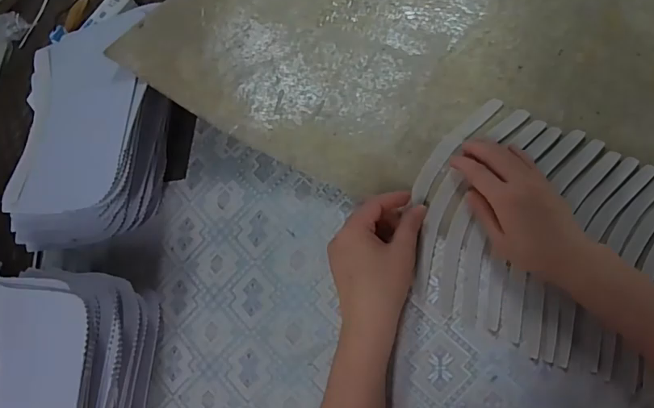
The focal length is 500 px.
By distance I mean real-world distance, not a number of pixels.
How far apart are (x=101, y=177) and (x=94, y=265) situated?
0.175m

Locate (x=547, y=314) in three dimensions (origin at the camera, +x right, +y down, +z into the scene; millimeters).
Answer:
(195, 97, 404)

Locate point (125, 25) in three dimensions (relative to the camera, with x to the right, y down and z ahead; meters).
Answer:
(-0.259, -0.227, 0.565)

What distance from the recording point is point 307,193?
52.3cm

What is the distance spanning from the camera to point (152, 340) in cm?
50.5

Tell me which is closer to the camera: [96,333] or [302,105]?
[96,333]

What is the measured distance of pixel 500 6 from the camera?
51.8 centimetres

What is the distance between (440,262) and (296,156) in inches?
7.26

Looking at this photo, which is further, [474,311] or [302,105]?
[302,105]

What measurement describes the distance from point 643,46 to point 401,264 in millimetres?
353

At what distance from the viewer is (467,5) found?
529 mm

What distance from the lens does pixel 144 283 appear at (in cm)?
55.6

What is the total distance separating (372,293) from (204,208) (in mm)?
251

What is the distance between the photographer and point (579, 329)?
0.389 m

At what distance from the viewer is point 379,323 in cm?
39.3

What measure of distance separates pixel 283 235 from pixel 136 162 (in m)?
0.193

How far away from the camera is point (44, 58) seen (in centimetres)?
58.3

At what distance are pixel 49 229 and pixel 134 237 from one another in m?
0.112

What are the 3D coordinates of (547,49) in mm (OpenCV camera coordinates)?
(231, -174, 484)

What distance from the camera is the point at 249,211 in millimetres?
539
